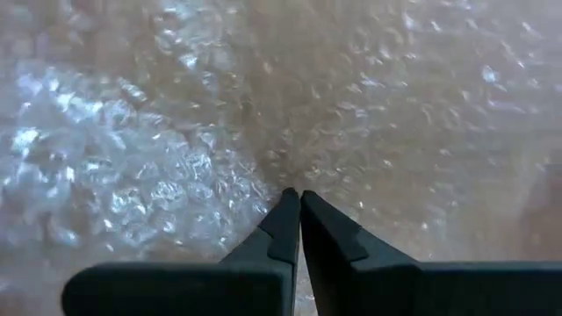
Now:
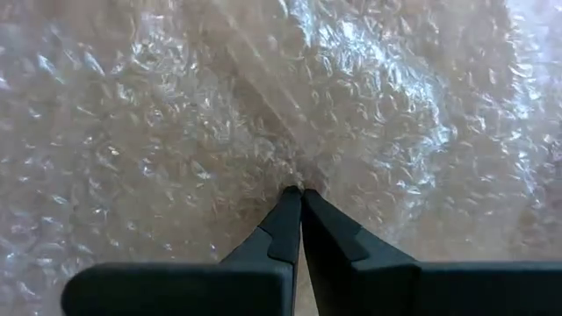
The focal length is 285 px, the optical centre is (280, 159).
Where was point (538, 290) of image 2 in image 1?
on the gripper
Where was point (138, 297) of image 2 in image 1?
on the gripper
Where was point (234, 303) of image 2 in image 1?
on the gripper
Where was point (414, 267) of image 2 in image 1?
on the gripper
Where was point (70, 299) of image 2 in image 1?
on the gripper
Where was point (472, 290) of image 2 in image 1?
on the gripper
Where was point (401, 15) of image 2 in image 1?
out of view
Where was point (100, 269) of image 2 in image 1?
on the gripper
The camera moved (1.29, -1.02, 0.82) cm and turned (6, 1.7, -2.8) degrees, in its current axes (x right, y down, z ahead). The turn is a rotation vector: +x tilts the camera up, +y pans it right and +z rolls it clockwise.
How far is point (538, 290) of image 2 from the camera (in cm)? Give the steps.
Match in image 1: it moves with the camera, so can't triangulate
Depth ≈ 3.6 cm
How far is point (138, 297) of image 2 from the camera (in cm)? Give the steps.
Match in image 1: it moves with the camera, so can't triangulate
Depth ≈ 3.5 cm
